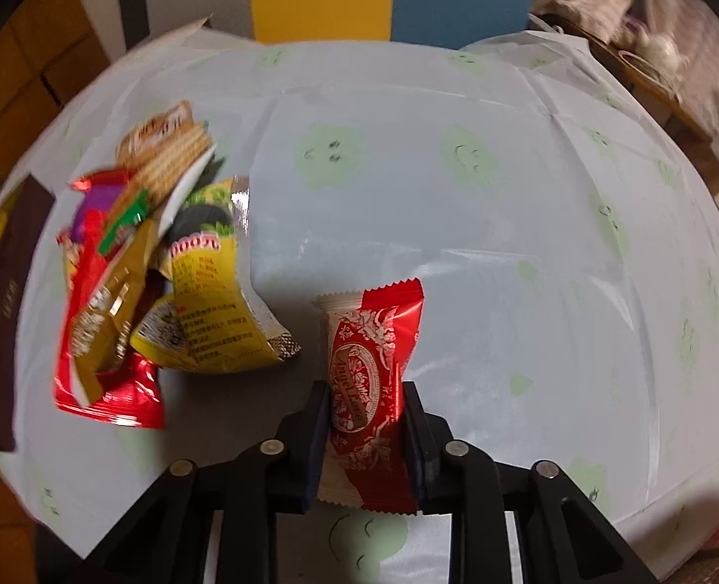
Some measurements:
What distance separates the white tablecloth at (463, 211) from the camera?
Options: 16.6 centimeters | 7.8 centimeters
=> 16.6 centimeters
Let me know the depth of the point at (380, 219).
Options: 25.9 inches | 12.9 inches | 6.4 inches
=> 6.4 inches
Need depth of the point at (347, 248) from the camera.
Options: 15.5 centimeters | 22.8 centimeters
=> 15.5 centimeters
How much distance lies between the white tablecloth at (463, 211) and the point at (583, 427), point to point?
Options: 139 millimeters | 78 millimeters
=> 139 millimeters
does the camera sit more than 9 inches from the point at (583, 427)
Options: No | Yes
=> No
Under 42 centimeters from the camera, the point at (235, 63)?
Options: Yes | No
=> Yes
